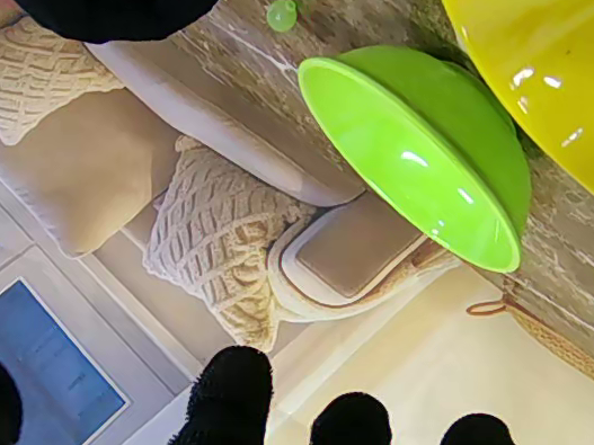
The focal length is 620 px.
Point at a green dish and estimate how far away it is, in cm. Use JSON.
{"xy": [417, 124], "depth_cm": 24.6}
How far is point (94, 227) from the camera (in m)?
0.701
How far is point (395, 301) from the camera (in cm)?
61.1
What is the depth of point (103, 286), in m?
0.671
